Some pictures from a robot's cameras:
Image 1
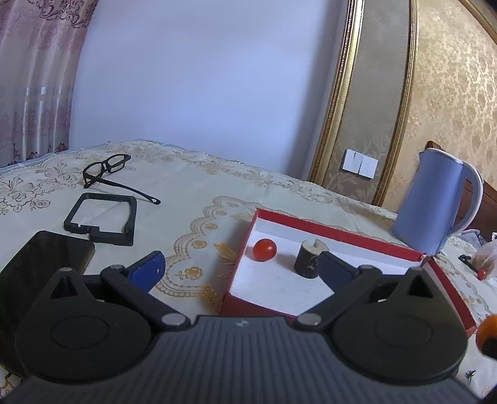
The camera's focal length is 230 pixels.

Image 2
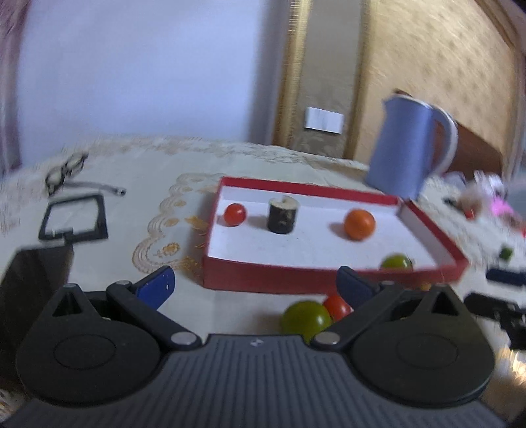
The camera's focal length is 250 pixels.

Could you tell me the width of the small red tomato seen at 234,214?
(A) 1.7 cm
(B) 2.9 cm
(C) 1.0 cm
(B)
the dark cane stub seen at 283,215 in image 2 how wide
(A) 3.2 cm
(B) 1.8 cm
(A)
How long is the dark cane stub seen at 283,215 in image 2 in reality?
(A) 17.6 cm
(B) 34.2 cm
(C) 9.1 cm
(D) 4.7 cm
(D)
